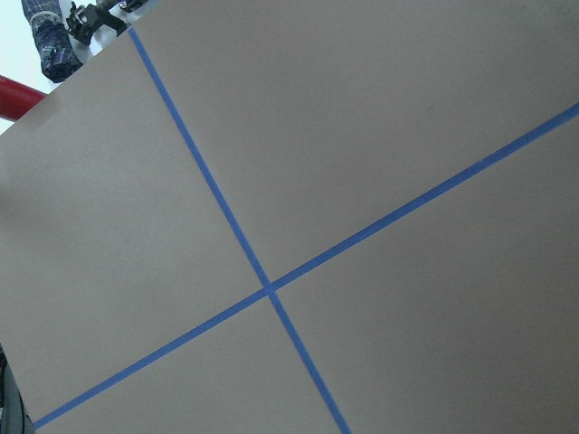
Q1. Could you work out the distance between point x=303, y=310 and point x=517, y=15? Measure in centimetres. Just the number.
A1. 38.1

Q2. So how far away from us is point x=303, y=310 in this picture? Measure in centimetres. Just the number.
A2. 47.2

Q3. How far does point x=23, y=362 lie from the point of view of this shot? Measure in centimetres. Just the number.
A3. 58.4

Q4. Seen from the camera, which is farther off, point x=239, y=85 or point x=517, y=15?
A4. point x=239, y=85

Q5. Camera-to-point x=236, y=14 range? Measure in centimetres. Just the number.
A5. 52.1

